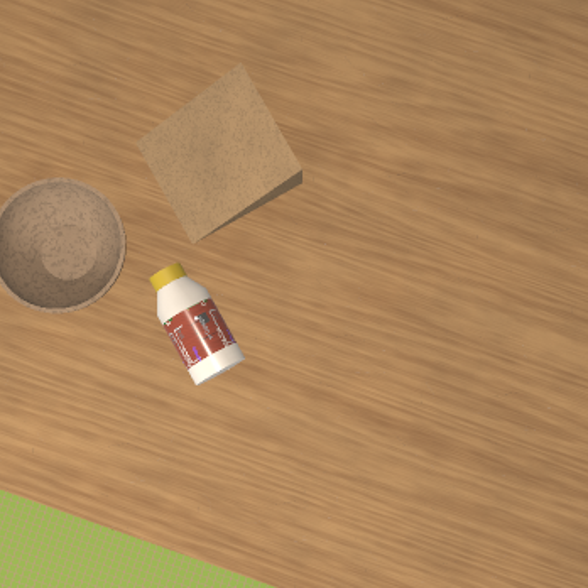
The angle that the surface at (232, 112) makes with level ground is 29°.
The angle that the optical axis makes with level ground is 85°.
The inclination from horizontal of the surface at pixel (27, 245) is 43°.
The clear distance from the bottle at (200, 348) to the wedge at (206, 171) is 2.8 cm.
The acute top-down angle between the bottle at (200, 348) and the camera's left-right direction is 60°.
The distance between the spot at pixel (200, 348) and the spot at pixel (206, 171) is 15.7 cm.
